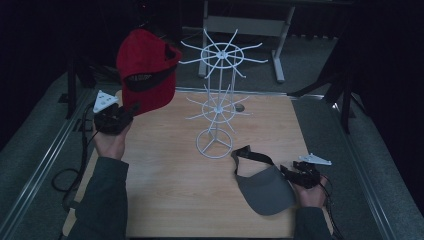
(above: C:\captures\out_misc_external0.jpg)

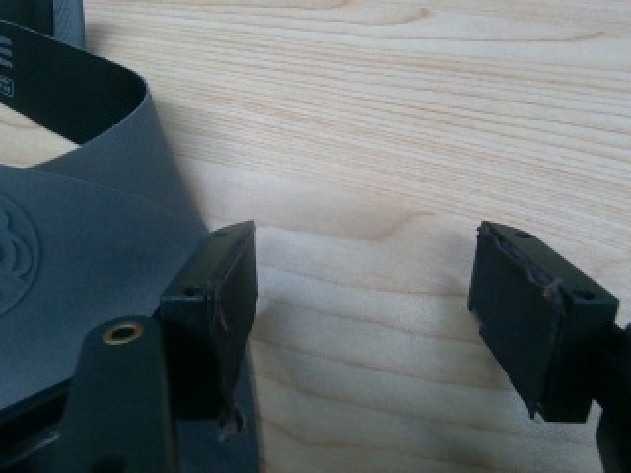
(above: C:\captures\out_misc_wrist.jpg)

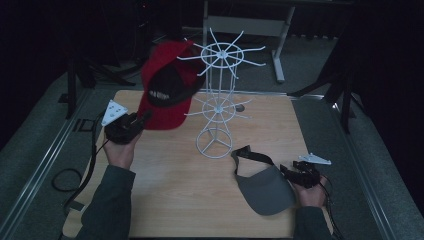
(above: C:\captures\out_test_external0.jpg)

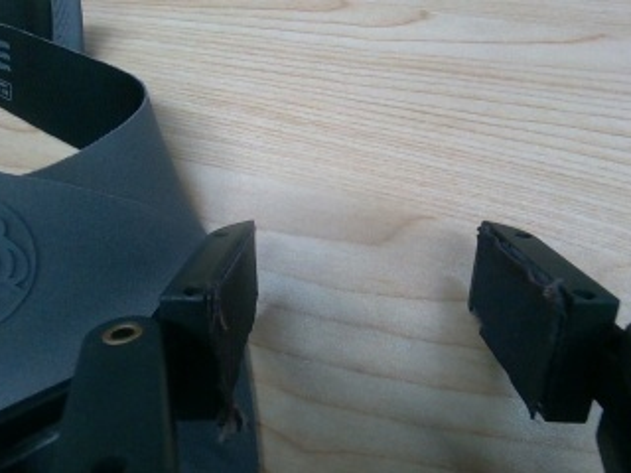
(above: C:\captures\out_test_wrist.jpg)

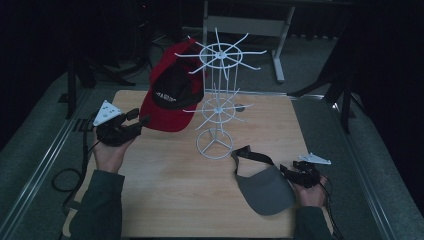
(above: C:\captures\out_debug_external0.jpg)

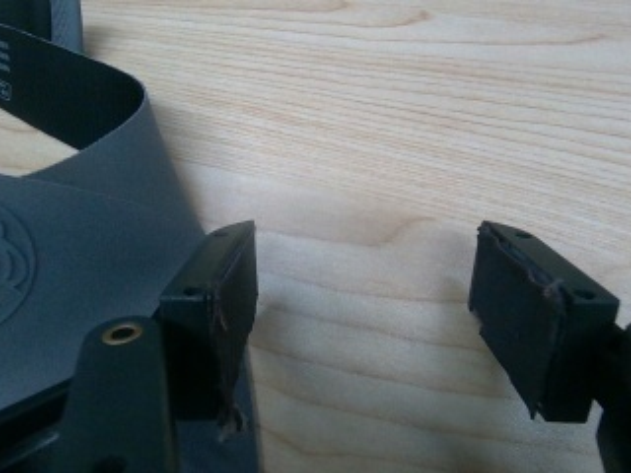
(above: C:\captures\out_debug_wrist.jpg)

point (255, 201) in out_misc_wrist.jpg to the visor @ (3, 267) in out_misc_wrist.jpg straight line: 6.9 cm
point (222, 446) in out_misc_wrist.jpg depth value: 7.9 cm
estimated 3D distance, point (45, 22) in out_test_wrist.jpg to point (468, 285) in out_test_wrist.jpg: 17.9 cm
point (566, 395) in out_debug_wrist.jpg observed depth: 7.0 cm
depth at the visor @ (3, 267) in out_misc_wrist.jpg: 7.7 cm
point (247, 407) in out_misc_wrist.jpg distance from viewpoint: 10.0 cm
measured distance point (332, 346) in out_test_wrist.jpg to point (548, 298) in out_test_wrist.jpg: 5.5 cm
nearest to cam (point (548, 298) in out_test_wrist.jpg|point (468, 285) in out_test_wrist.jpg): point (548, 298) in out_test_wrist.jpg
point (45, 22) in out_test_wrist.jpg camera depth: 16.4 cm
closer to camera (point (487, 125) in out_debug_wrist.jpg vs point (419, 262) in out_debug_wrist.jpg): point (419, 262) in out_debug_wrist.jpg
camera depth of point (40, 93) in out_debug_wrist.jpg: 14.8 cm
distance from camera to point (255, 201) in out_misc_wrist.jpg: 13.2 cm
